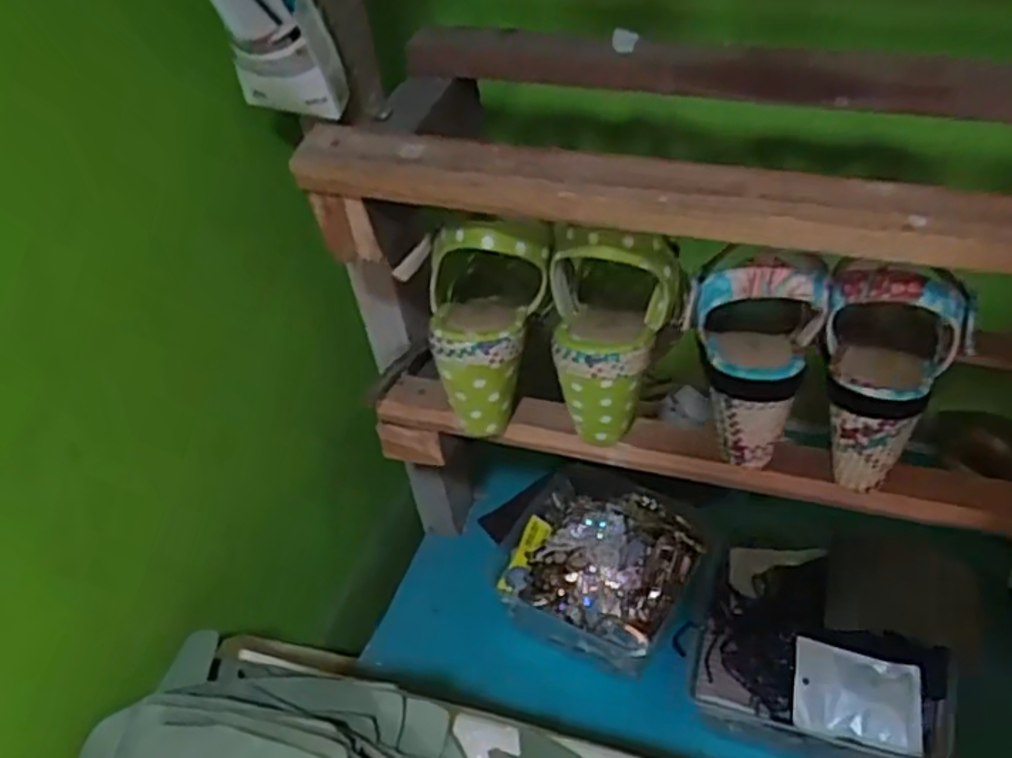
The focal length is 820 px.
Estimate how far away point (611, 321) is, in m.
0.482
